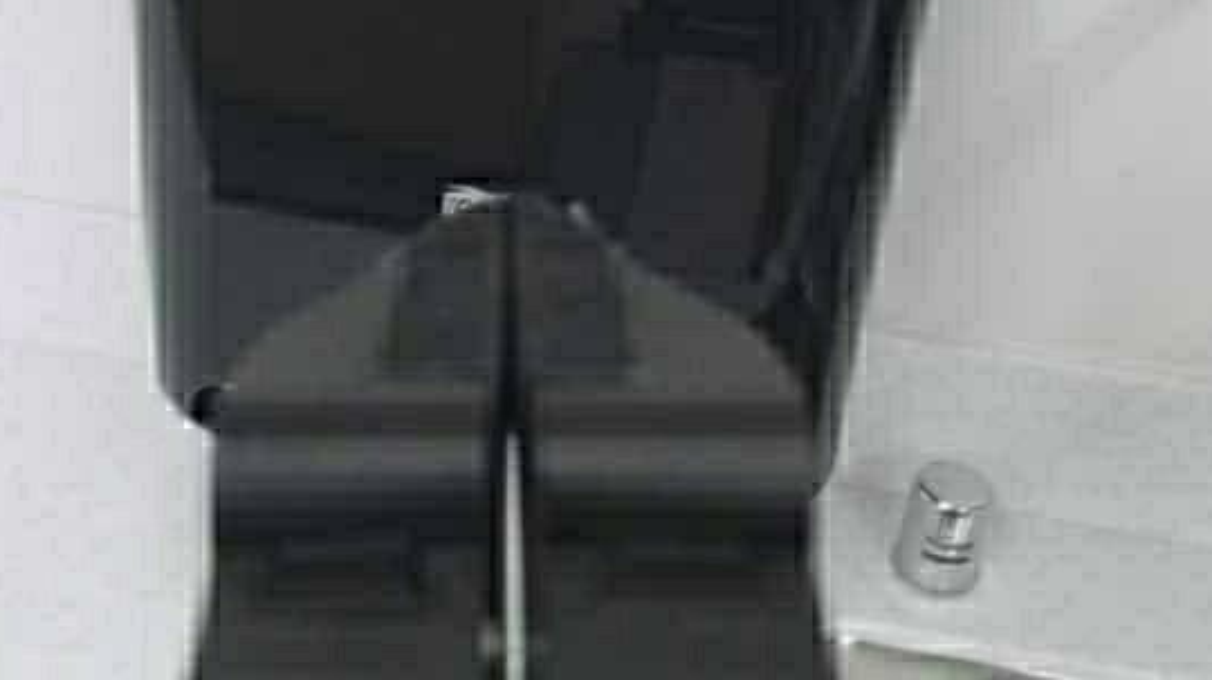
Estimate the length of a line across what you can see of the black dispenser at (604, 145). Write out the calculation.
True size ≈ 28.3 cm
Opposite edges: (142, 145), (892, 145)
Size in the image = 892 - 142 = 750 px
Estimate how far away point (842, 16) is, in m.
0.505
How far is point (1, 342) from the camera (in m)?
0.832
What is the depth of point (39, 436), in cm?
76.4
